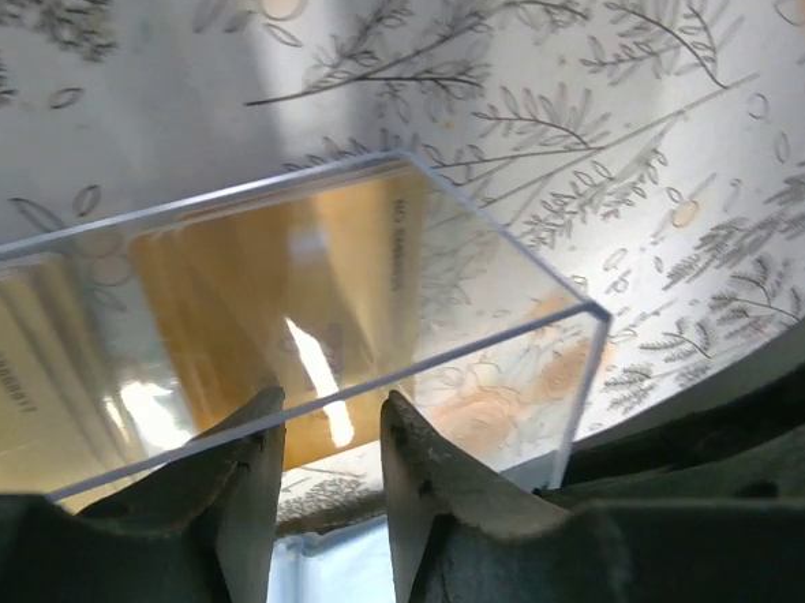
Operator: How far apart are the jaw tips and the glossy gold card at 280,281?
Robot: It measures 34 mm.
